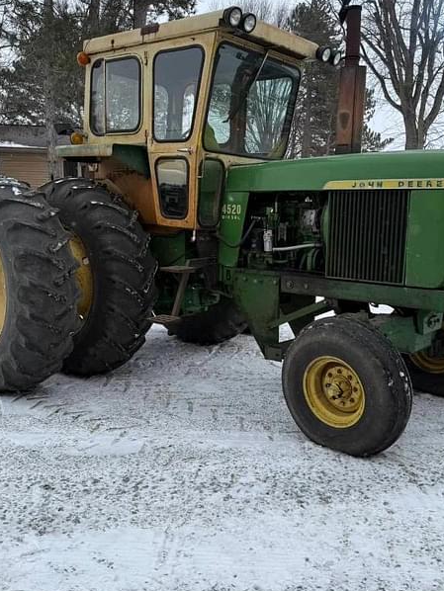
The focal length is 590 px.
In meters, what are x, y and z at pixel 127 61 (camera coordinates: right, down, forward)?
(-0.73, -1.79, 4.55)

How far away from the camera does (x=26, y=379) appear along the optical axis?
394cm

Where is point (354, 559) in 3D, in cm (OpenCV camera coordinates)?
(53, 105, 236)

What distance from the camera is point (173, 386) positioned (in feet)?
14.7

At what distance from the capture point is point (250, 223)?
4239 mm

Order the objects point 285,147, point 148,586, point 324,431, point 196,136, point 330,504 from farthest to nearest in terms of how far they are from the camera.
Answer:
point 285,147 → point 196,136 → point 324,431 → point 330,504 → point 148,586

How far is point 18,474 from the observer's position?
10.0 ft

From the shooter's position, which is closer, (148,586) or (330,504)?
(148,586)

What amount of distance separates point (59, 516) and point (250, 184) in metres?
2.44

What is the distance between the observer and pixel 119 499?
280 centimetres

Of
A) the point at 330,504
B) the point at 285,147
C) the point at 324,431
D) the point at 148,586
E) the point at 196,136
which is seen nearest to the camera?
the point at 148,586

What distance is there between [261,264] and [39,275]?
1.51 m

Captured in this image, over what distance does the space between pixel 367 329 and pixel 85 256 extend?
2.18 meters

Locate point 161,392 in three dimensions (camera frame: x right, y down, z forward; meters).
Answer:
(-0.43, 0.70, 4.32)

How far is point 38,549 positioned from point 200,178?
2.60 metres

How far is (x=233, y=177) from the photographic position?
167 inches

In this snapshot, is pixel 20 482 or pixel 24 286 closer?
pixel 20 482

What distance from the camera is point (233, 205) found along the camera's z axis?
14.0 feet

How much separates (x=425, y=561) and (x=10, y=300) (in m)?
2.89

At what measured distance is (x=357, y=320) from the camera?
3348mm

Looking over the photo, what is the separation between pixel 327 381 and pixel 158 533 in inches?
52.6

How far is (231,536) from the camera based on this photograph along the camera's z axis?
2503 millimetres

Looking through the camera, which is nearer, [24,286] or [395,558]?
[395,558]
